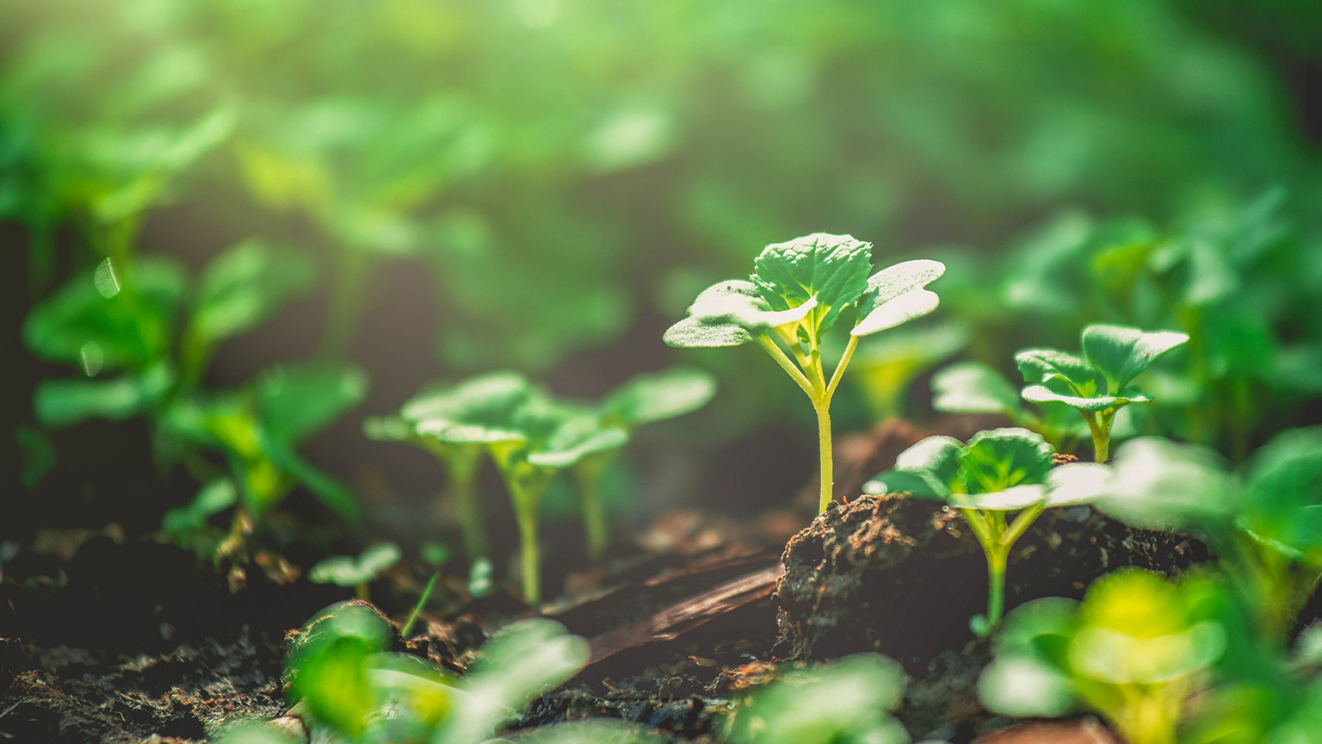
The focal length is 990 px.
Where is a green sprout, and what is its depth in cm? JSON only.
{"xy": [414, 685], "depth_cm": 11.2}
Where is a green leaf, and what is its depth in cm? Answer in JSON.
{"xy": [99, 397], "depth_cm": 17.8}
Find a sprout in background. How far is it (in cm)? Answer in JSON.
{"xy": [808, 313], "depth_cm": 12.5}
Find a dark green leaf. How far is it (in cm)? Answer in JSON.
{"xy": [814, 275], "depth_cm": 13.1}
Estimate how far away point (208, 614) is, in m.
0.15
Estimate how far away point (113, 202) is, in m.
0.20
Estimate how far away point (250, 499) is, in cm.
17.1
